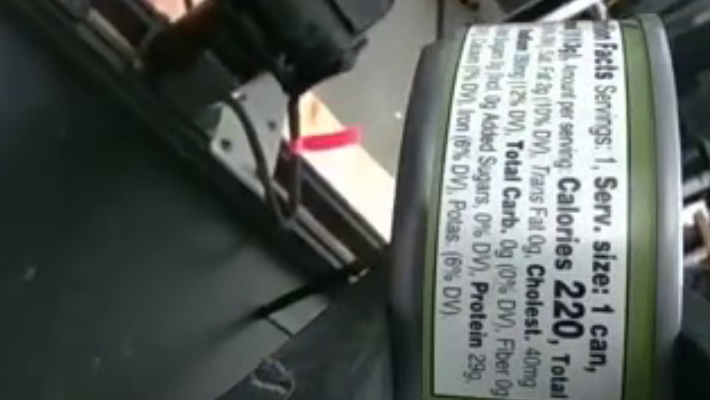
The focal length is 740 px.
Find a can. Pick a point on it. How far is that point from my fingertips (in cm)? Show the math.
Where the fingertips would meet: at (526, 306), depth ≈ 10.9 cm
Can: at (534, 308), depth ≈ 8.5 cm
Ahead = object depth - fingertip depth = 8.5 - 10.9 = -2.4 cm
Right of the fingertips ≈ -0.1 cm
Down from the fingertips ≈ -0.4 cm
Distance = sqrt(ahead^2 + right^2 + down^2) = sqrt((-2.4)^2 + (-0.1)^2 + (-0.4)^2) = 2.4 cm
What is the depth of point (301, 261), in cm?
51.1
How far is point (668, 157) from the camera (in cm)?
8.8
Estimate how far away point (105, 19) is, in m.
0.425
